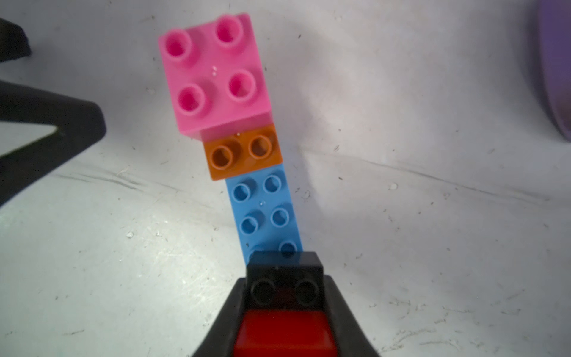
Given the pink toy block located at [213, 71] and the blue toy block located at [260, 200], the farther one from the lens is the blue toy block.
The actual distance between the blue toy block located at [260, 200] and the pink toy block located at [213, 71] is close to 0.06 m.
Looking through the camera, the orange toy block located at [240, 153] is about 0.09 m away.
